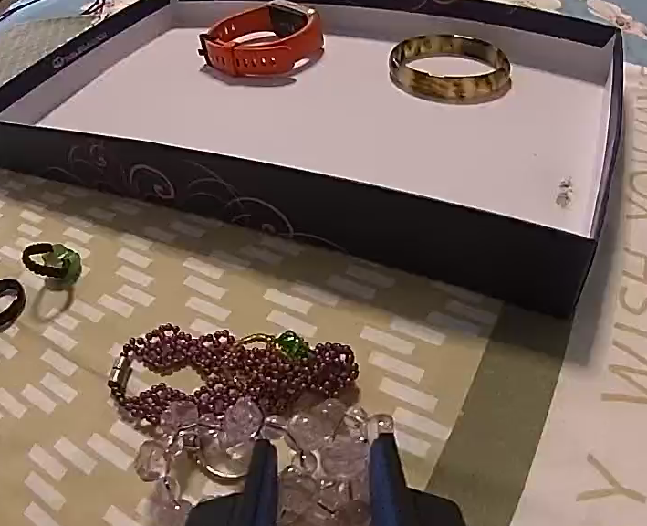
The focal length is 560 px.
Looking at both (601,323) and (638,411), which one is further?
(601,323)

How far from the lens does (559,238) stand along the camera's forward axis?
0.461ft

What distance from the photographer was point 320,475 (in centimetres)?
12.8

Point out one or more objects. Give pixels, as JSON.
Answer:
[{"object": "clear-beaded crystal bracelet", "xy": [307, 473]}]

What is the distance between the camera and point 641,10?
614 millimetres

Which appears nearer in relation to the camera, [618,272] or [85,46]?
[618,272]

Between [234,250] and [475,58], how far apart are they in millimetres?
183

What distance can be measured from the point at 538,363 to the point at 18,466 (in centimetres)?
15.4

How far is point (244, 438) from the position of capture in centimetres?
13.8

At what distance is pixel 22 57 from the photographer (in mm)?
397

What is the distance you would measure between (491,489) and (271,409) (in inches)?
2.39

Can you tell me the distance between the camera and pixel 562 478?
12.3cm

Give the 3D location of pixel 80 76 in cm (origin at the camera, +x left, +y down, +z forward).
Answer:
(15.0, -11.9, 31.4)

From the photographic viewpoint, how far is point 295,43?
0.281 metres

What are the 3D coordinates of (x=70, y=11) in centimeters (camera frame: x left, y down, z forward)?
(40.1, -41.4, 77.4)

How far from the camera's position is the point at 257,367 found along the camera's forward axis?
0.505ft

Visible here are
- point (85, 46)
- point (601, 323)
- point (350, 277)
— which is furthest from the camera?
point (85, 46)

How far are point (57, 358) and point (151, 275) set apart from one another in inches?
1.74
